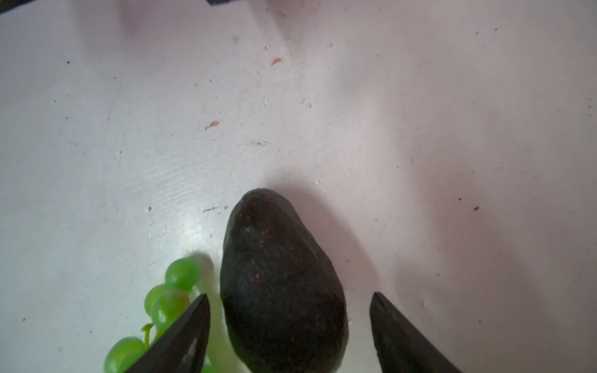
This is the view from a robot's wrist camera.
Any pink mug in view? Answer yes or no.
No
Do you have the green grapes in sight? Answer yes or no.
Yes
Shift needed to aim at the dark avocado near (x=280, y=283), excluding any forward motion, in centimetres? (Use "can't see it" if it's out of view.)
left by 0.4, up by 1.6
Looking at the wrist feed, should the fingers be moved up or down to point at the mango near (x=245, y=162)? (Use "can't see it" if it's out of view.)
can't see it
